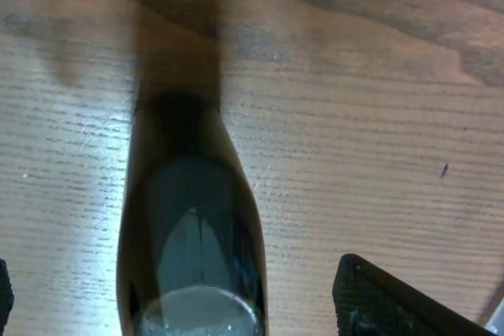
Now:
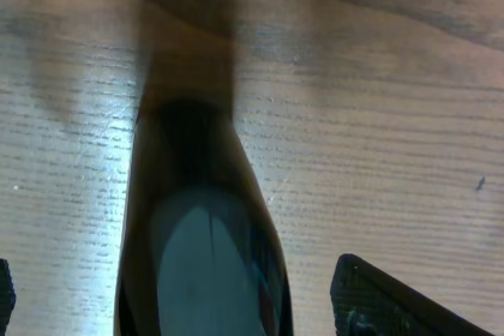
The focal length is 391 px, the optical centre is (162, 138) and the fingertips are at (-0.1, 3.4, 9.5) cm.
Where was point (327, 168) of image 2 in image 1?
[306, 156]
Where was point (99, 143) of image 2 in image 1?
[100, 133]
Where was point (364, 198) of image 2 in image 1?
[340, 184]
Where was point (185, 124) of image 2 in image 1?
[177, 112]
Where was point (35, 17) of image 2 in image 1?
[45, 20]
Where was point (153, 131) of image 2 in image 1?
[149, 119]
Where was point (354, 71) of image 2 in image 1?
[327, 68]
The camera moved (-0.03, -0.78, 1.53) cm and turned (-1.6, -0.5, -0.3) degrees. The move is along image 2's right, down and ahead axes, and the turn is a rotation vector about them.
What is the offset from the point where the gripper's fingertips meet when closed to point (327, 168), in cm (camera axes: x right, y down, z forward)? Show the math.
In image 1: (306, 156)
Lens distortion: small
Corrected for the turn = (306, 156) rotated by (1.6, 0.5, 0.3) degrees = (310, 146)
Shift in y = 146 - 168 = -22 px
Pixels from centre = 146 - 138 = 8 px
Depth = (focal length * move down - pixels from centre * move ahead) / shift = (391 * (-0.78) - 8 * 1.53) / (-22) = (-304.98 - 12.24) / (-22) = -317.22 / (-22) = 14.4 cm
Right of the camera = (x - centre x) * depth / focal length = (327 - 162) * 14.4 / 391 = 6.1 cm
Down from the camera = (y - centre y) * depth / focal length = (168 - 138) * 14.4 / 391 = 1.1 cm
From the fingertips = (right, down, depth) - fingertips = (6.1, 1.1, 14.4) - (-0.1, 3.4, 9.5) = (6.2, -2.3, 4.9) cm
Is that point where the fingertips would close? no
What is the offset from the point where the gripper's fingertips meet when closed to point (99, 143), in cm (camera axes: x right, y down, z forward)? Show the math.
In image 1: (100, 133)
Lens distortion: small
Corrected for the turn = (100, 133) rotated by (1.6, 0.5, 0.3) degrees = (104, 122)
Shift in y = 122 - 143 = -21 px
Pixels from centre = 122 - 138 = -16 px
Depth = (focal length * move down - pixels from centre * move ahead) / shift = (391 * (-0.78) - (-16) * 1.53) / (-21) = (-304.98 - (-24.48)) / (-21) = -280.5 / (-21) = 13.4 cm
Right of the camera = (x - centre x) * depth / focal length = (99 - 162) * 13.4 / 391 = -2.2 cm
Down from the camera = (y - centre y) * depth / focal length = (143 - 138) * 13.4 / 391 = 0.2 cm
From the fingertips = (right, down, depth) - fingertips = (-2.2, 0.2, 13.4) - (-0.1, 3.4, 9.5) = (-2.1, -3.2, 3.9) cm
Is that point where the fingertips would close? no
